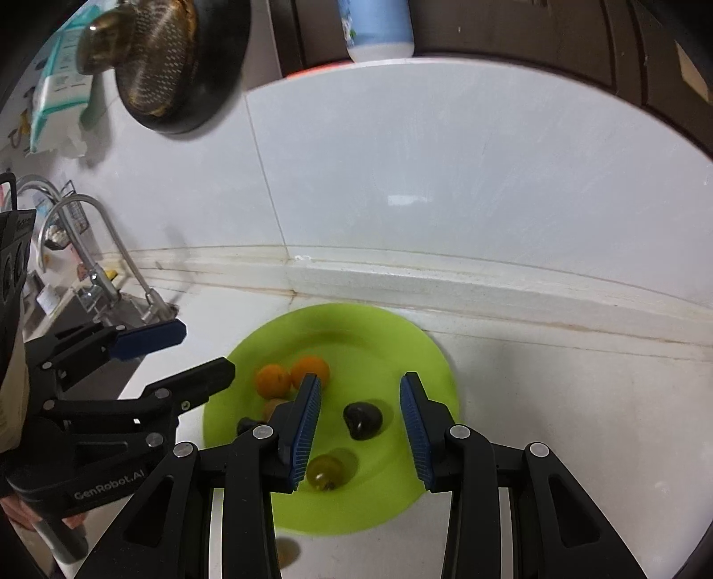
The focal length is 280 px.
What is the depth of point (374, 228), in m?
0.262
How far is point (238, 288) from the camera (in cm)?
37.1
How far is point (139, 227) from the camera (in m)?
0.376
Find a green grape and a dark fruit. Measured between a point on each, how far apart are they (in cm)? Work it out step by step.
Green grape: at (325, 472), depth ≈ 15.8 cm
Dark fruit: at (363, 420), depth ≈ 18.5 cm
Gap in the image plane ≈ 3.9 cm
Depth gap = 18.5 − 15.8 = 2.7 cm
Straight-line distance = √(gap in the image plane² + depth gap²) = √(3.9² + 2.7²) = 4.7 cm
